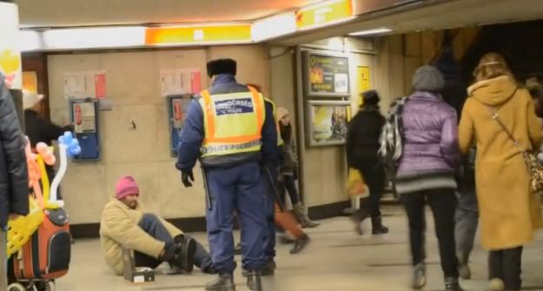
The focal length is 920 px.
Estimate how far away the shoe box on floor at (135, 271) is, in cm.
758.2
